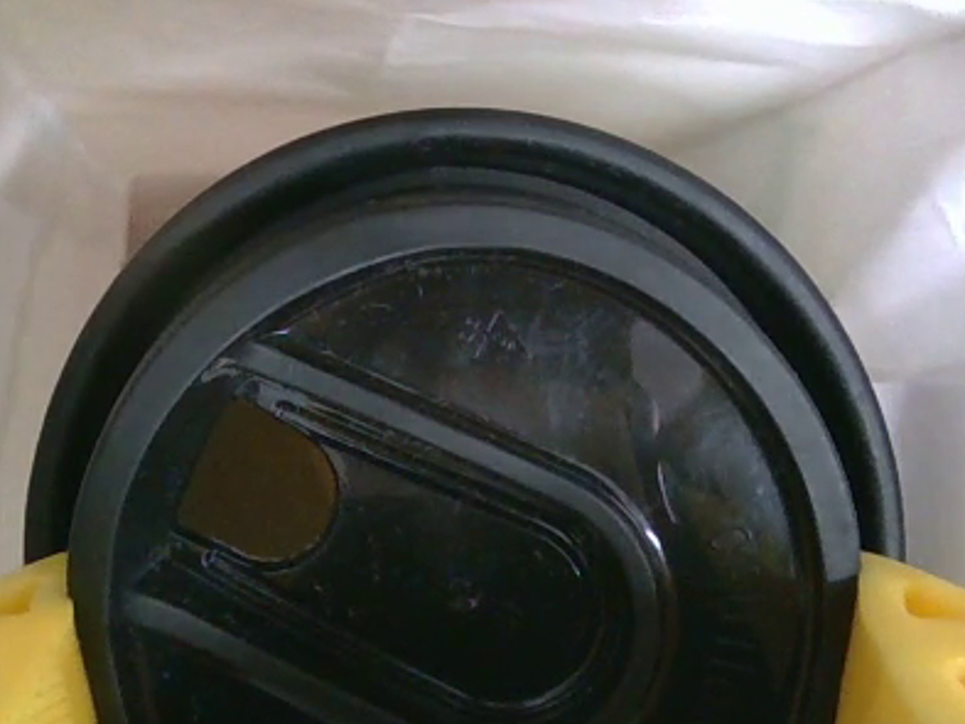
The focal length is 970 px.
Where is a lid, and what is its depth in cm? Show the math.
Pixel: (462, 526)
Edges: (79, 477), (853, 477)
Size in pixels = 853 − 79 = 774 px
Physical size ≈ 6.6 cm
Distance = focal length × physical size ÷ size in pixels = 970 × 6.6 ÷ 774 = 8.3 cm
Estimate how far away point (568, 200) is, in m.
0.088
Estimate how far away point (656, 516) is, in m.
0.084
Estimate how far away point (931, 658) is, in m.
0.072
